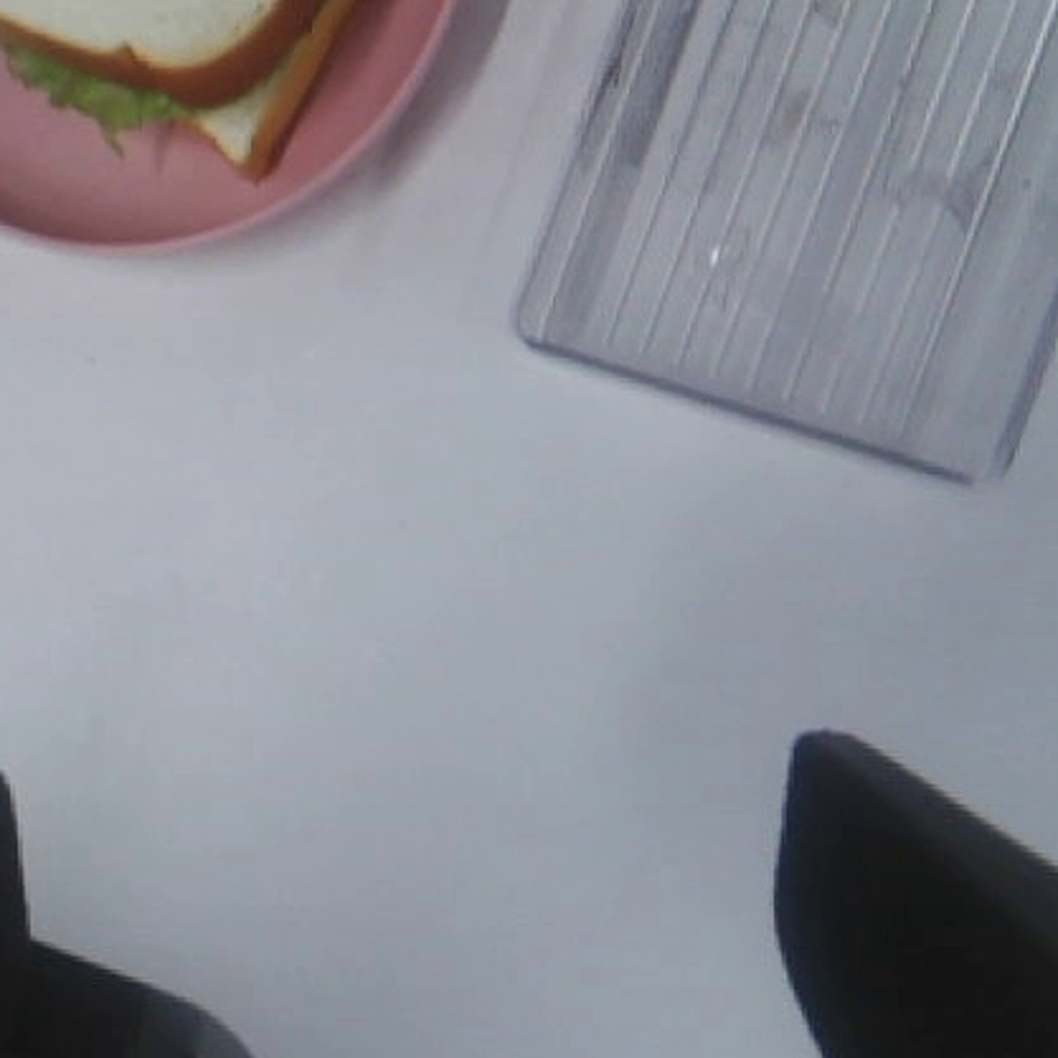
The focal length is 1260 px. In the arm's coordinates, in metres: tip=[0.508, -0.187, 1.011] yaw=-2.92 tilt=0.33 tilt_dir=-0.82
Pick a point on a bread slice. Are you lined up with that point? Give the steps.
Bread slice: at (191, 26)
Going straight down, the gripper lands at: (501, 545)
Gap right in the image ≈ -0.083 m
Gap up in the image ≈ 0.141 m
Image right, in the arm's axes = (cos(yaw), sin(yaw)) = (cos(-2.92), sin(-2.92)) = (-0.976, -0.220)
Image up, in the arm's axes = (-sin(yaw), cos(yaw)) = (0.220, -0.976)
Move = gap right × image right + gap up × image up = -0.083 × (-0.976, -0.220) + 0.141 × (0.220, -0.976) = (0.112, -0.119) m
Target = tip + move = (0.508, -0.187) + (0.112, -0.119) = (0.620, -0.306) m
Length of the move = √(0.112² + (-0.119)²) = 0.163 m
Lined up (within 0.02 m)? 0.163 ≥ 0.02, so no
